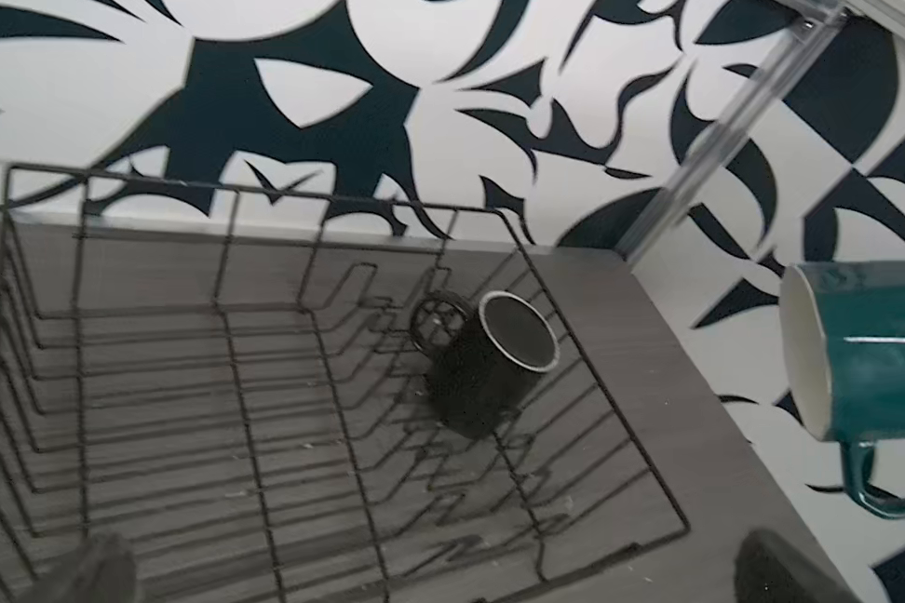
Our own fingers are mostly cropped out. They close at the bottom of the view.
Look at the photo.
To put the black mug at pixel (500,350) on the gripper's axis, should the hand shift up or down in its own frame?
down
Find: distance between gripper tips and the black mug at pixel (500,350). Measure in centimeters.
41.3 centimetres
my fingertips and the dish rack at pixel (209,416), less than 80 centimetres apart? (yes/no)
yes
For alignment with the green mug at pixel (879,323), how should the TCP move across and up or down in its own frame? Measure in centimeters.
20.6 centimetres to the right; 7.8 centimetres down
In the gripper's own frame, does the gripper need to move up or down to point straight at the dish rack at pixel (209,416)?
down
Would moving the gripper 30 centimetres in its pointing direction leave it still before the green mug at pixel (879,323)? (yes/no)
no
